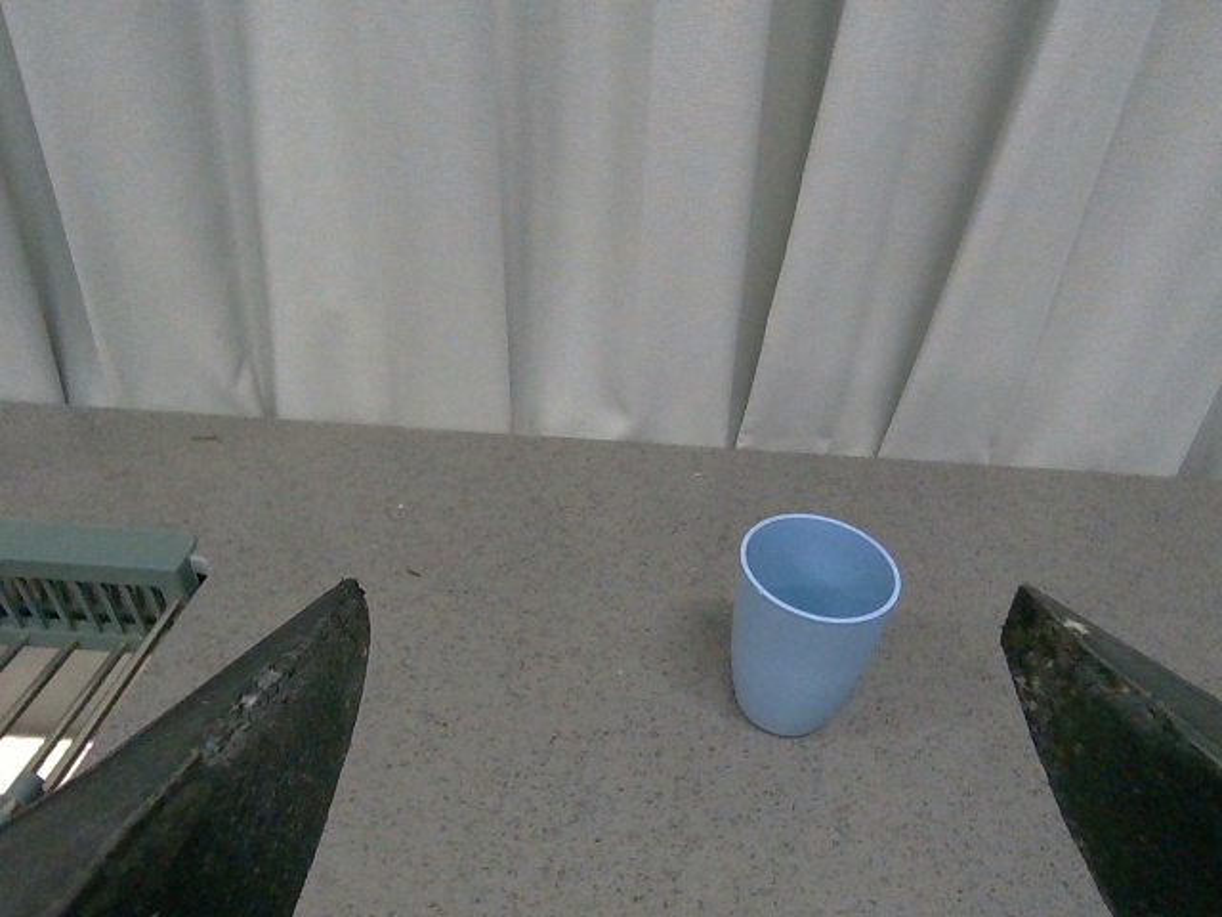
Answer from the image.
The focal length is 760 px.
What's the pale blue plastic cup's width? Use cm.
roughly 7 centimetres
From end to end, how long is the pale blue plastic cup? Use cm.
roughly 12 centimetres
